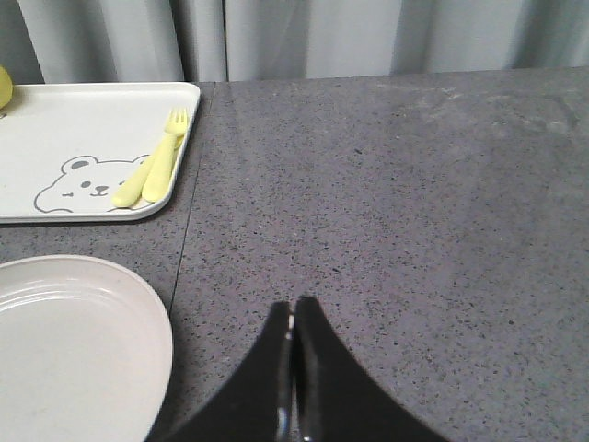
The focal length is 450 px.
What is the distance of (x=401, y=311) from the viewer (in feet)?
1.064

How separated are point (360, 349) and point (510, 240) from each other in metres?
0.169

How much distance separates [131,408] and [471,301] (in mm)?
238

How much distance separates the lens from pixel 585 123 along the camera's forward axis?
52.1 cm

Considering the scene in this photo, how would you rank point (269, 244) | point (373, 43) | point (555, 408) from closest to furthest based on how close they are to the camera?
point (555, 408)
point (269, 244)
point (373, 43)

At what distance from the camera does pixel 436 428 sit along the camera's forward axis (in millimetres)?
261

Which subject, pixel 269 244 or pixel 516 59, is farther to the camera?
pixel 516 59

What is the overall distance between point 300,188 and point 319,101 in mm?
184

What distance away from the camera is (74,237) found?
0.392 meters

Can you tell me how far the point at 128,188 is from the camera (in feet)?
1.389

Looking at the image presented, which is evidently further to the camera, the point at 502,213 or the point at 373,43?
the point at 373,43

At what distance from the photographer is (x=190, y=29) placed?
1.950 ft

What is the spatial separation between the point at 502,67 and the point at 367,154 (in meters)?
0.309

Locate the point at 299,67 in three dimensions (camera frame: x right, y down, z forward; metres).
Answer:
(0.011, -0.201, 0.642)

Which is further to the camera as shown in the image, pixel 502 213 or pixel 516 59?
pixel 516 59

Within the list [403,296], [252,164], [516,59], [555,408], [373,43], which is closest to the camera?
[555,408]

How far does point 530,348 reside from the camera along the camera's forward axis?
30.0 centimetres

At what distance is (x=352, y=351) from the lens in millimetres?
300

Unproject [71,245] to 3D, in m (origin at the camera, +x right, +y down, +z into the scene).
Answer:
(-0.186, 0.029, 0.385)

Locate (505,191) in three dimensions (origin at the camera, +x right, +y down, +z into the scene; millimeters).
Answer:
(201, -17, 428)

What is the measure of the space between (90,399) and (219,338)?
8.5 cm

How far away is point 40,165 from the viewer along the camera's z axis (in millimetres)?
471

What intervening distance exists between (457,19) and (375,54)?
11.6cm
